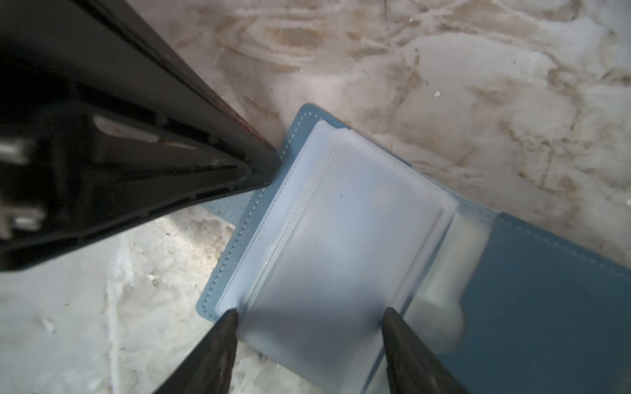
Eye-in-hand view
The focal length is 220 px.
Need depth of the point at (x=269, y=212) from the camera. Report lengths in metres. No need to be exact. 0.10 m from the camera.
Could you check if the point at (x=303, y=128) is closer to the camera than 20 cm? yes
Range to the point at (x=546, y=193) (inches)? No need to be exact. Roughly 4 in.
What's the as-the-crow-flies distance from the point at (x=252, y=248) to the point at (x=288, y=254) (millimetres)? Roughly 17 mm.
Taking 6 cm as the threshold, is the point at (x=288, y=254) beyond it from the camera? yes
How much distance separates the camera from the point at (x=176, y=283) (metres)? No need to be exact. About 0.10 m from the camera.
